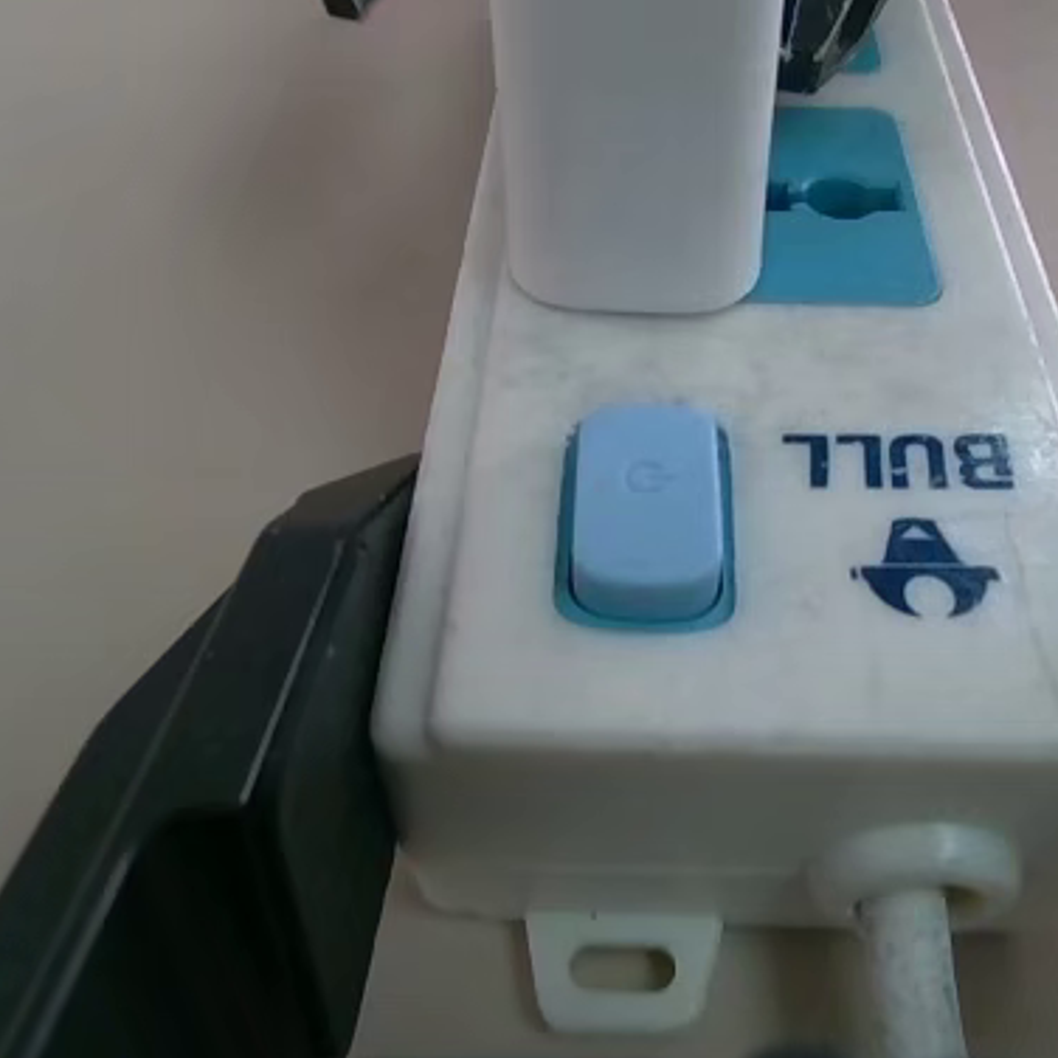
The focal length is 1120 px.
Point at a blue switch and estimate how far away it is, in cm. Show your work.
Pixel: (645, 521)
Endpoints: (569, 514), (724, 514)
Apparent size = 724 − 569 = 155 px
Real size ≈ 1.2 cm
Distance = focal length × real size / apparent size = 1120 × 1.2 / 155 = 8.7 cm
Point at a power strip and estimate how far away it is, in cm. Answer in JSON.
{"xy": [758, 541], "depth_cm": 8.5}
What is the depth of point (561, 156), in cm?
9.3
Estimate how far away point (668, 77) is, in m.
0.088
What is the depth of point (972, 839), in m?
0.078
